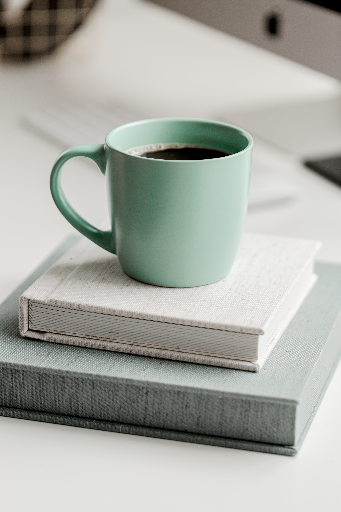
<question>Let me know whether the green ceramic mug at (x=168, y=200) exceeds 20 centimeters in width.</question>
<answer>No.</answer>
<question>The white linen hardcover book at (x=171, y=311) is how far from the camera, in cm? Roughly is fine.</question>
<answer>~54 centimeters.</answer>
